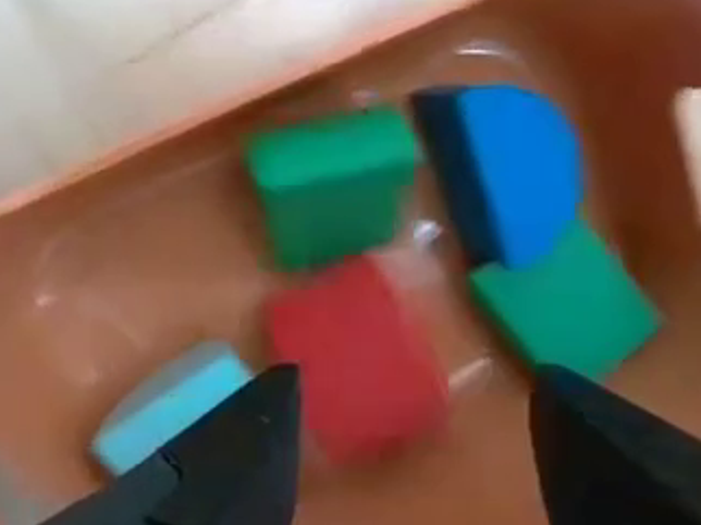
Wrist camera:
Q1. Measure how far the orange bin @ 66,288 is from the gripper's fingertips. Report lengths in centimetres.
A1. approximately 8.9 cm

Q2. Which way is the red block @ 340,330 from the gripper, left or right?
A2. left

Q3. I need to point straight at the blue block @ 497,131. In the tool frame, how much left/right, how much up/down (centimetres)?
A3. right: 1.9 cm / up: 3.1 cm

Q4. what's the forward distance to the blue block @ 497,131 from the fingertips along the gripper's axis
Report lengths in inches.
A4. approximately 1.7 in

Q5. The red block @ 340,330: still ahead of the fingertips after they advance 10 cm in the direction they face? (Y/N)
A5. N

